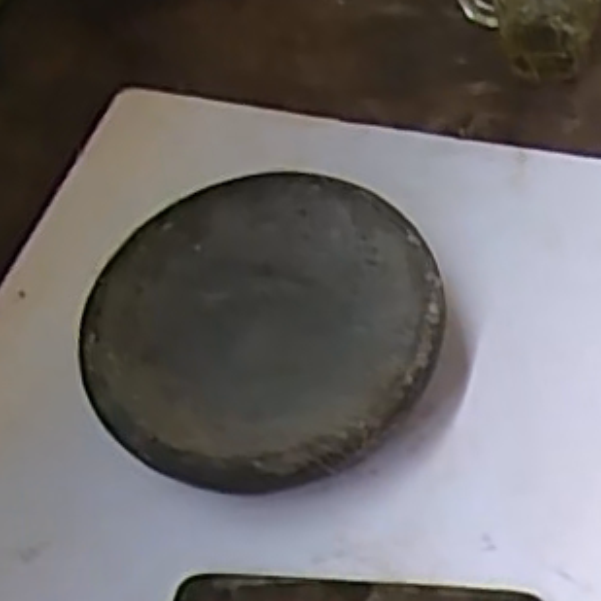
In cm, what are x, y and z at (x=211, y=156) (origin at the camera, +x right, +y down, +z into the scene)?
(-6.3, -10.2, 79.1)

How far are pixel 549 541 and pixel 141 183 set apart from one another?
0.370 m

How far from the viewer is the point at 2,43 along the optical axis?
0.871 metres

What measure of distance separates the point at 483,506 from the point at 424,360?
8.6cm

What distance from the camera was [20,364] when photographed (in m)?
0.684

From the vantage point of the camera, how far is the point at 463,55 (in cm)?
80.5

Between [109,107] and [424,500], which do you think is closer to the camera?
[424,500]

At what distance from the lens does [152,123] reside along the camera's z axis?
2.636 feet

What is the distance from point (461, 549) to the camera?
0.595 metres

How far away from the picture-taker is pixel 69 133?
0.805 metres

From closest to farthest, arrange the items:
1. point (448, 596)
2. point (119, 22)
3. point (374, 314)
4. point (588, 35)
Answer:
point (448, 596)
point (374, 314)
point (588, 35)
point (119, 22)

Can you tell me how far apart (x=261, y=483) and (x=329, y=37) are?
37.7 cm

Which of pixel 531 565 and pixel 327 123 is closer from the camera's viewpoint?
pixel 531 565

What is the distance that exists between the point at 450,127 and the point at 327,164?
9.1 cm

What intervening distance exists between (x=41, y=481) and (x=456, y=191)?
1.017ft

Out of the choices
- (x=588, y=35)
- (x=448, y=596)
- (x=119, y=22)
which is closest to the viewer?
(x=448, y=596)

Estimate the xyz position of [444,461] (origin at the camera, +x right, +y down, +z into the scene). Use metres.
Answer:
(0.081, 0.091, 0.631)

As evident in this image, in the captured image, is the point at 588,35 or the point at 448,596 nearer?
the point at 448,596

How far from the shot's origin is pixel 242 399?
2.079ft

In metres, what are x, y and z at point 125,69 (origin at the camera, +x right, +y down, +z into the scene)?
(-0.129, -0.171, 0.822)

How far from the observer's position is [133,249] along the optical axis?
676 millimetres

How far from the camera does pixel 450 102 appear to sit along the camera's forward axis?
2.595 ft

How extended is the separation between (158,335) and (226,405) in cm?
6.0
